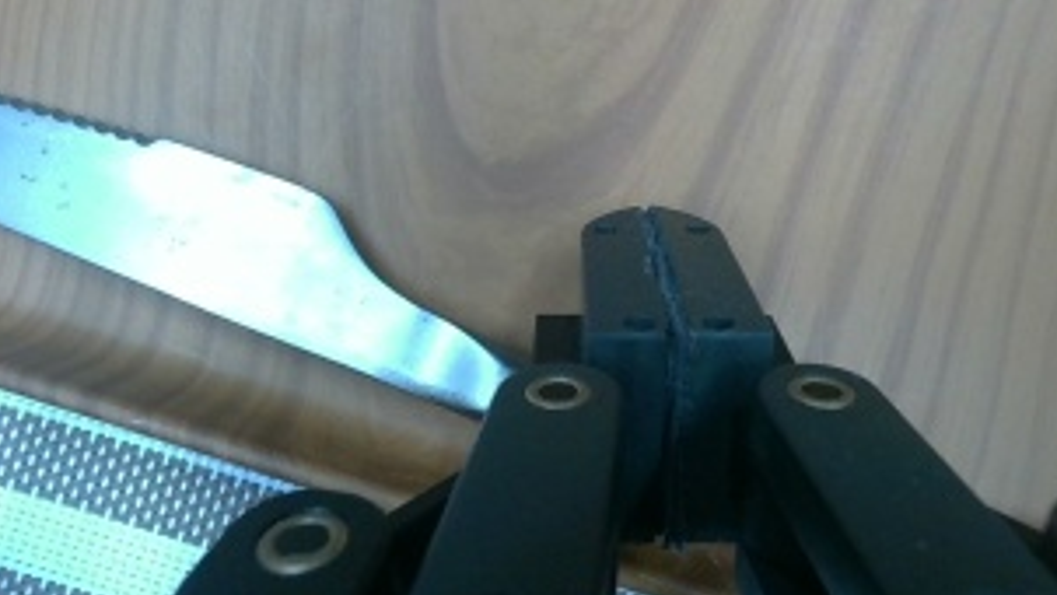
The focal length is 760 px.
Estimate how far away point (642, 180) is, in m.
0.112
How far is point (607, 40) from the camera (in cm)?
11.3
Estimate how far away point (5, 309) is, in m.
0.108
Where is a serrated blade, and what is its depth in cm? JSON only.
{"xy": [155, 208], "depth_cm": 11.0}
